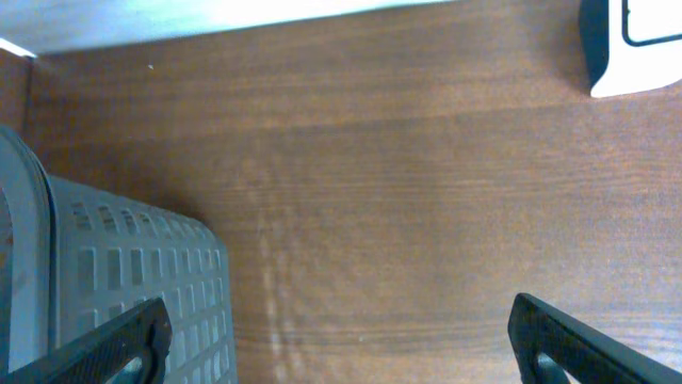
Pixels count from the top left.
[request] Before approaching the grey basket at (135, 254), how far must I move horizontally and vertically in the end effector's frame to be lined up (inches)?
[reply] 6.2 in to the left / 3.3 in down
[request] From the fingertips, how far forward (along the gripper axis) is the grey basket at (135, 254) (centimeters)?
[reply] About 14.3 cm
